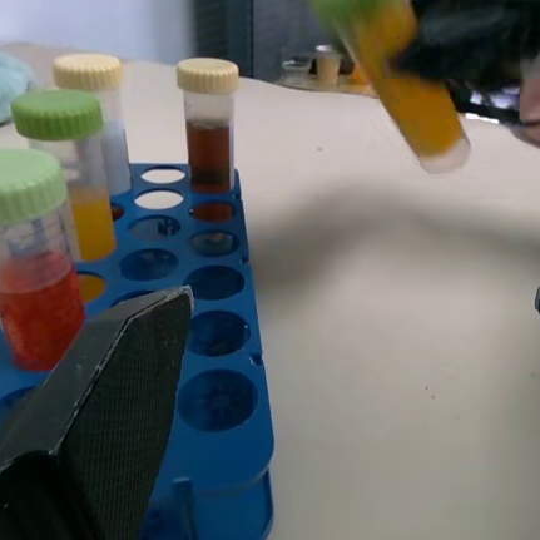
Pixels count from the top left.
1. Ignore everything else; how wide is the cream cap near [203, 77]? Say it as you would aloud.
Three centimetres
